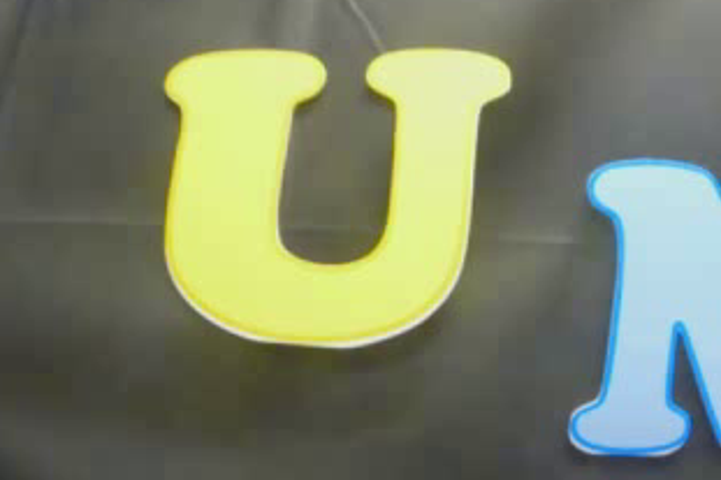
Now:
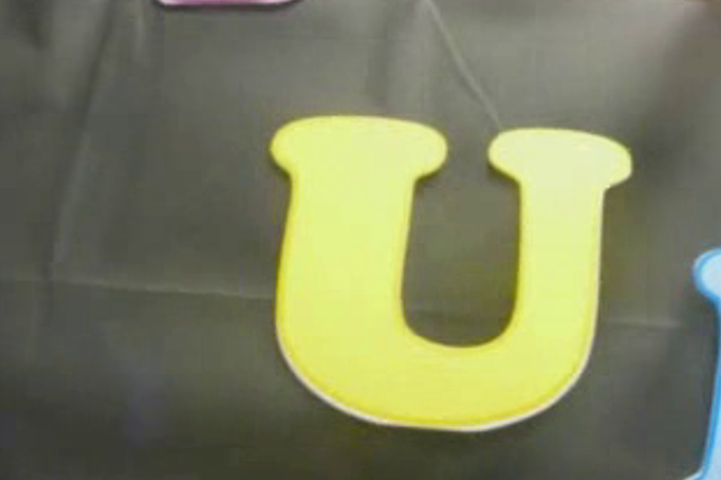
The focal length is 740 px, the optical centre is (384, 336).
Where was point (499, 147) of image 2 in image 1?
[377, 69]
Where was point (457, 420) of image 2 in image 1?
[331, 336]
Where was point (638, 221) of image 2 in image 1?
[533, 139]
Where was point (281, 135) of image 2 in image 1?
[174, 72]
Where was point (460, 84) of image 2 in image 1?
[345, 13]
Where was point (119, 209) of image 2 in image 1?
[37, 153]
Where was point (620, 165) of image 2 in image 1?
[499, 81]
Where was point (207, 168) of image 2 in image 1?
[117, 108]
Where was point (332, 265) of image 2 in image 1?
[215, 190]
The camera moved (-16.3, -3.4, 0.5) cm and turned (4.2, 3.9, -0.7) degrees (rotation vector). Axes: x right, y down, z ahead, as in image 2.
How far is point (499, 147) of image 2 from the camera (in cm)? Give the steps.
Match in image 1: (377, 69)
Lens distortion: too large to triangulate
Depth ≈ 72.1 cm
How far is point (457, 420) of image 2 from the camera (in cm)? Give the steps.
Match in image 1: (331, 336)
Lens distortion: too large to triangulate
Depth ≈ 68.9 cm
